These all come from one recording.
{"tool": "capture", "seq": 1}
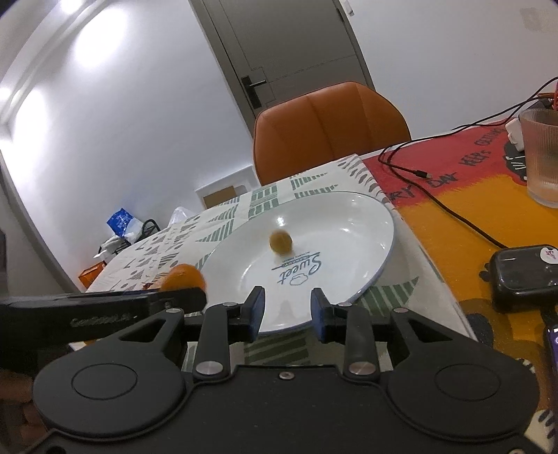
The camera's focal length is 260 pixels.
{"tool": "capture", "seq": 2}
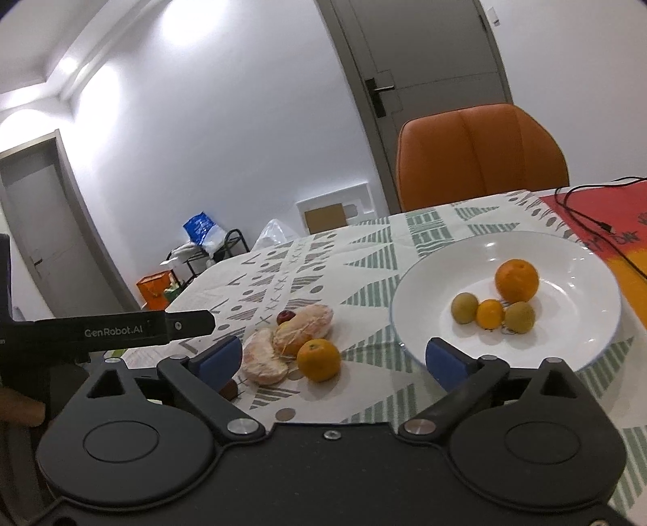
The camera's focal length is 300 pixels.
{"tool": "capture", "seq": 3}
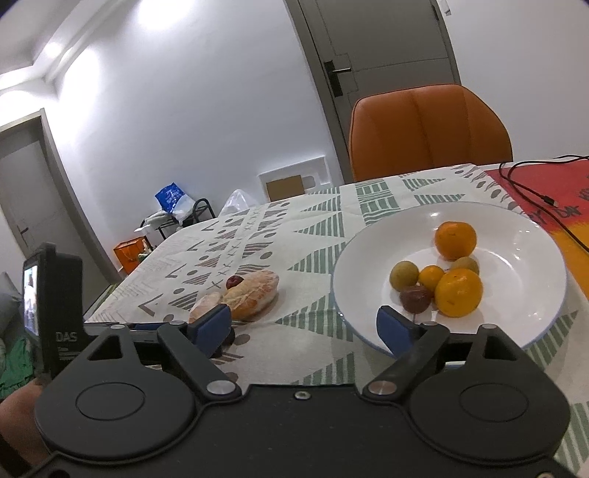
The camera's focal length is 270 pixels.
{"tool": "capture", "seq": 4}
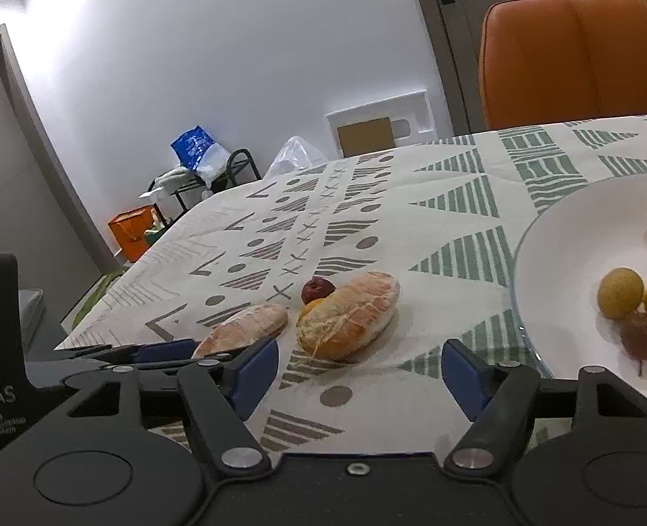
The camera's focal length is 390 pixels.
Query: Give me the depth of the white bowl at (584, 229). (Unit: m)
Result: 0.202 m
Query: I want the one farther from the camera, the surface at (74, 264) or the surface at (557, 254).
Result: The surface at (74, 264)
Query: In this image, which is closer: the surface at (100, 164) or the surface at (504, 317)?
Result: The surface at (504, 317)
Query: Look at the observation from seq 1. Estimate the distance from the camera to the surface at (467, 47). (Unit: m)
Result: 0.507 m
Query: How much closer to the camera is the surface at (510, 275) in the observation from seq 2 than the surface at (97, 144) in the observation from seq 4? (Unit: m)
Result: 1.976 m
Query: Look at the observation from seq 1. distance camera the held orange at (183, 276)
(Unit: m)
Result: 0.198 m
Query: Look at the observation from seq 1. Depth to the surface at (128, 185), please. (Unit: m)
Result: 1.776 m
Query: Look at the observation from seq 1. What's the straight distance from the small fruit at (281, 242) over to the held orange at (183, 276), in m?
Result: 0.127 m
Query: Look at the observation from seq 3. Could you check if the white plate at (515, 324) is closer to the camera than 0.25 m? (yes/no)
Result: Yes
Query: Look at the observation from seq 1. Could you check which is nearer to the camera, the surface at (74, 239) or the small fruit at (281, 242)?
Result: The small fruit at (281, 242)
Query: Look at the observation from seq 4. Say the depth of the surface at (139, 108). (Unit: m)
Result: 1.963 m
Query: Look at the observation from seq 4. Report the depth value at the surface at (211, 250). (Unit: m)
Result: 0.426 m
